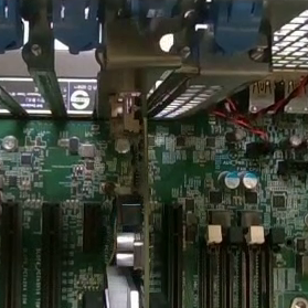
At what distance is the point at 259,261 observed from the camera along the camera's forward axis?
23.5 centimetres

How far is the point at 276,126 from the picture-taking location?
0.24 meters

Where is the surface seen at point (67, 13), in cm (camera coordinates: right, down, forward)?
(-2.1, -3.4, 10.3)

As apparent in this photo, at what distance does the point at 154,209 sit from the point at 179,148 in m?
0.03

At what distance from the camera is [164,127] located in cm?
23.2

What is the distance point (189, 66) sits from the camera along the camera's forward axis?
0.401 feet

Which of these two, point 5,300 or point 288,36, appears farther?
point 5,300

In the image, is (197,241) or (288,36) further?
(197,241)

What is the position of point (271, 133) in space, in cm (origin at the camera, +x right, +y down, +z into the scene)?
(6.1, -1.1, 23.9)

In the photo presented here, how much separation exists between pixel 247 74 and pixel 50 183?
130mm

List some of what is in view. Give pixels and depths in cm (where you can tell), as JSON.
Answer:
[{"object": "green motherboard", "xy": [36, 167], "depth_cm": 22.0}, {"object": "small black rectangular gpu card", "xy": [125, 238]}]

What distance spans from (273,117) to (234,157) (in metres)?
0.03

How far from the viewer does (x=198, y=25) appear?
0.12m

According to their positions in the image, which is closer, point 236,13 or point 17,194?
point 236,13

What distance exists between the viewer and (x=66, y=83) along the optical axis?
227 mm

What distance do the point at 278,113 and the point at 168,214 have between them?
0.260ft

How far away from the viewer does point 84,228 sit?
22.0 cm

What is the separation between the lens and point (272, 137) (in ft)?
0.79
